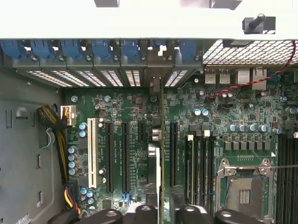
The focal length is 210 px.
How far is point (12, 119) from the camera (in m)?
0.168
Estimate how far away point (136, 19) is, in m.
0.115
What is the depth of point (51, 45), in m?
0.147
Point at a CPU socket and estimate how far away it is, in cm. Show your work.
Location: (246, 193)
Edges: (215, 189), (272, 191)
Apparent size = sqrt((272 - 215)**2 + (191 - 189)**2) = 57 px
Real size ~ 7.8 cm
Depth = focal length * real size / apparent size = 210 * 7.8 / 57 = 28.7 cm
